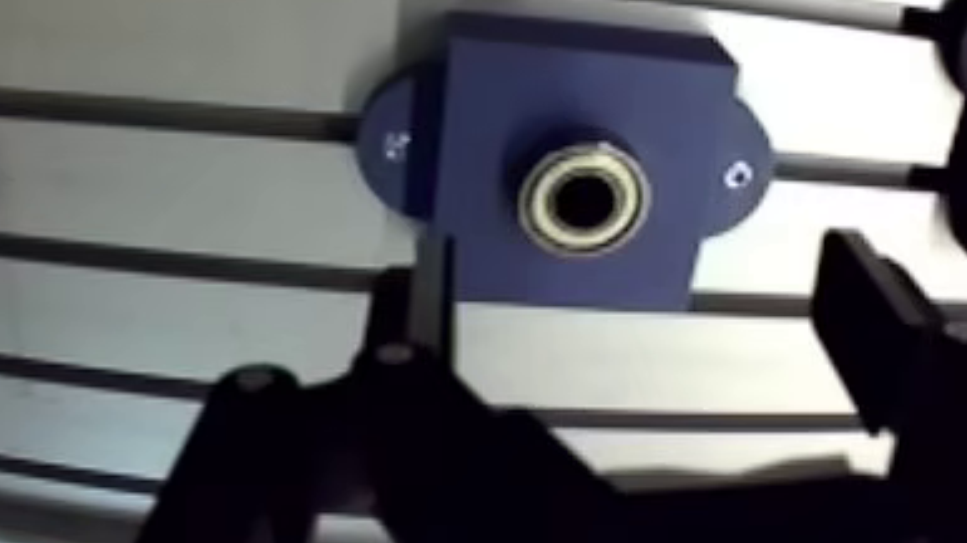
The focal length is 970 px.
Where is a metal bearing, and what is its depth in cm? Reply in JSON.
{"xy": [586, 182], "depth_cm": 25.4}
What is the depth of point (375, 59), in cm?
26.4
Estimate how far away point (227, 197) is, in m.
0.28
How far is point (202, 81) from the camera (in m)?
0.26
